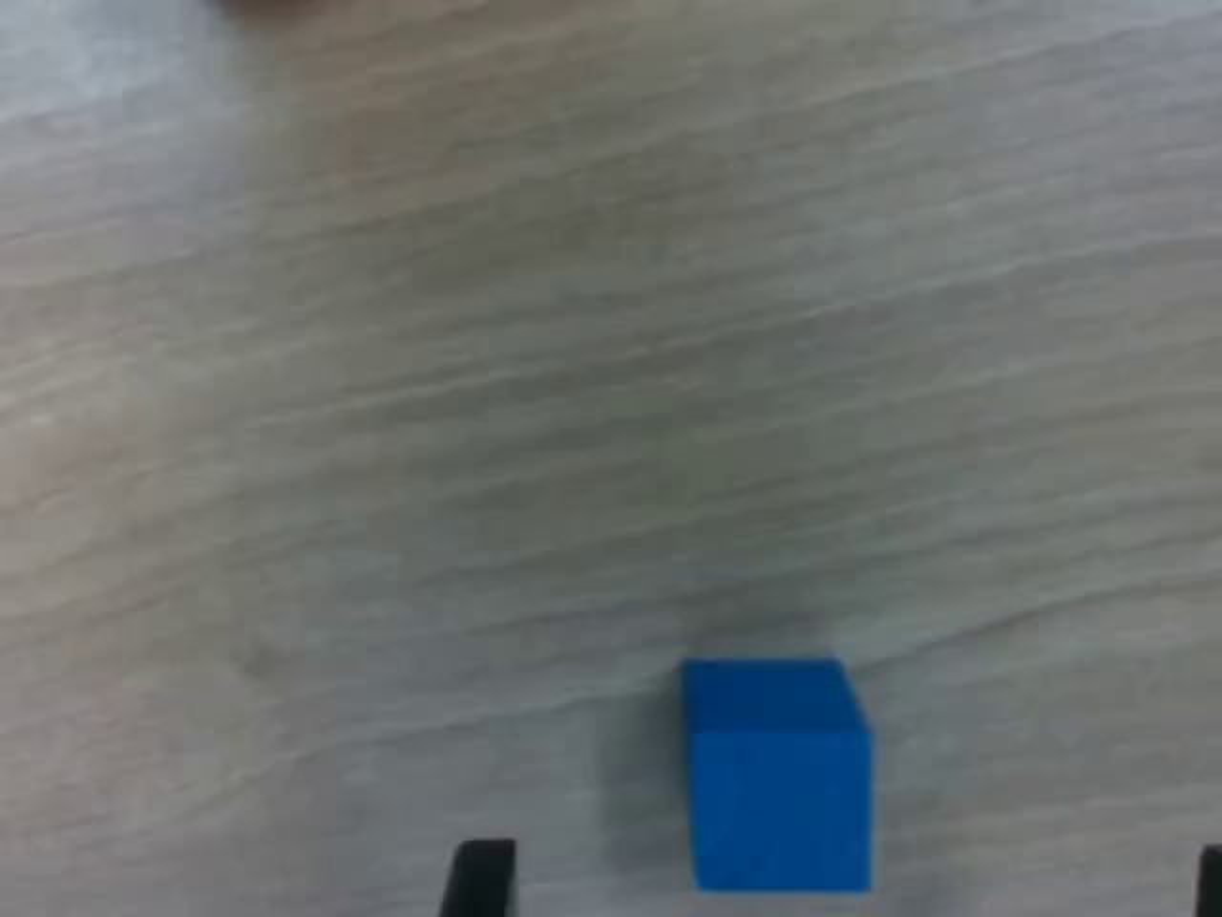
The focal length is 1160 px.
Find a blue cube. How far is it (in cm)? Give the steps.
Pixel: (778, 730)
Edges: (690, 775), (871, 775)
Size in pixels = 871 - 690 = 181 px
Real size ~ 2.5 cm
Depth = focal length * real size / size in pixels = 1160 * 2.5 / 181 = 16.0 cm
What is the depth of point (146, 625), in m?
0.189
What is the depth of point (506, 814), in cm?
19.5
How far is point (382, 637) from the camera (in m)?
0.189
